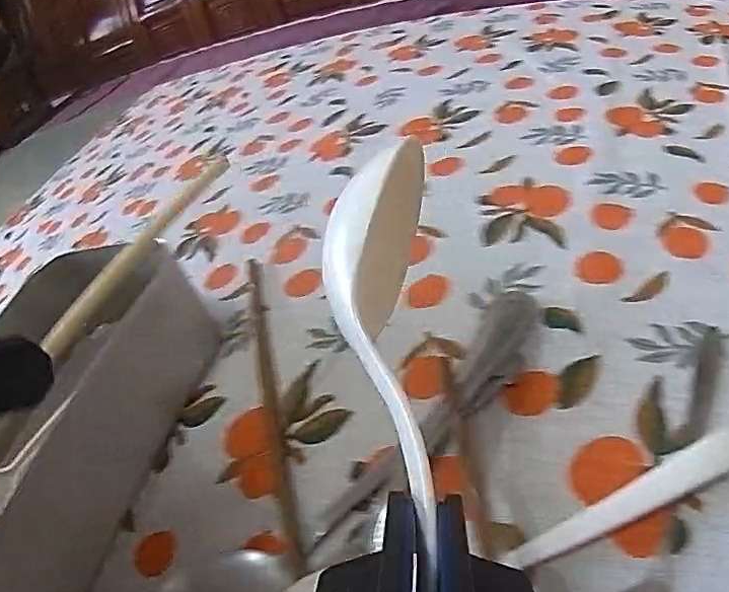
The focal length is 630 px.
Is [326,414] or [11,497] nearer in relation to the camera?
[11,497]

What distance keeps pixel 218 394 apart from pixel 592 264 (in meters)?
0.176

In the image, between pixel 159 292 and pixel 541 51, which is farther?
pixel 541 51

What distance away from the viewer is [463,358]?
0.792ft

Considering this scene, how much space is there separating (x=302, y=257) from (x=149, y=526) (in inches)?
6.41

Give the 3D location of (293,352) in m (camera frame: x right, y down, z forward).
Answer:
(-0.032, 0.025, 0.280)

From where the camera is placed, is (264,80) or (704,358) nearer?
(704,358)

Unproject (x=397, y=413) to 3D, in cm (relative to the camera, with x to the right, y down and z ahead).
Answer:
(0.7, 2.5, 13.2)

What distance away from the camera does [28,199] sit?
66.7 cm

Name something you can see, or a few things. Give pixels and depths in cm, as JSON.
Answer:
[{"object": "large white ladle", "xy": [377, 245], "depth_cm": 14.5}]

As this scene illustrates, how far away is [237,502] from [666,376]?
0.166 metres

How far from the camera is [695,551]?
0.151 metres

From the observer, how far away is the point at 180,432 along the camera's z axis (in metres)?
0.267

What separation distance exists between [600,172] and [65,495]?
29.2cm

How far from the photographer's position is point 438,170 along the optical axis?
1.178 ft

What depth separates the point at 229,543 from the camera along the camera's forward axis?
213 millimetres

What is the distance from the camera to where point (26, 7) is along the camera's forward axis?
175.3 cm

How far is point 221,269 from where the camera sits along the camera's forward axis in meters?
0.360
